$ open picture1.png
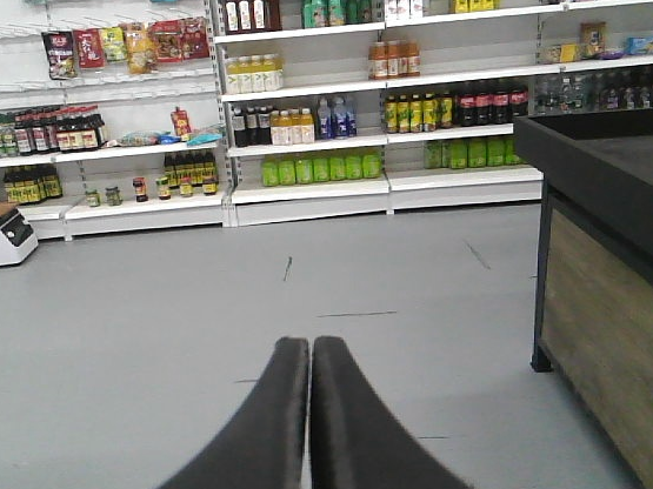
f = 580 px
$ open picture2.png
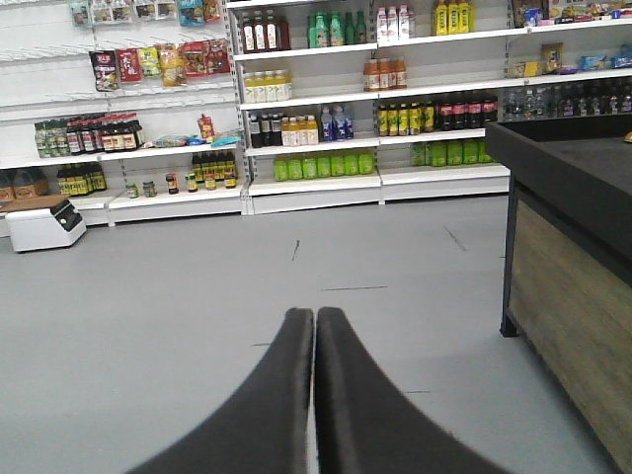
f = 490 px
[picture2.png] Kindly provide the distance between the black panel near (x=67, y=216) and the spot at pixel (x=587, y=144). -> About 283 cm
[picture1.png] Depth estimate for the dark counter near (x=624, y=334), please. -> About 121 cm
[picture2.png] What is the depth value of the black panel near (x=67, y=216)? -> About 305 cm
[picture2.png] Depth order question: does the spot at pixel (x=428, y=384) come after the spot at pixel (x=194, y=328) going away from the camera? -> No
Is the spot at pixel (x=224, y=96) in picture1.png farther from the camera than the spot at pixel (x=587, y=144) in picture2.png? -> Yes
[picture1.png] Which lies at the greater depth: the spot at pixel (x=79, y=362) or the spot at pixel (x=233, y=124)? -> The spot at pixel (x=233, y=124)
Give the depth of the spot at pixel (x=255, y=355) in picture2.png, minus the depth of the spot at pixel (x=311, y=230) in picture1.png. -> -134 cm
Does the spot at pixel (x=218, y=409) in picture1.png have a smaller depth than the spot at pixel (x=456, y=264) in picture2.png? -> Yes
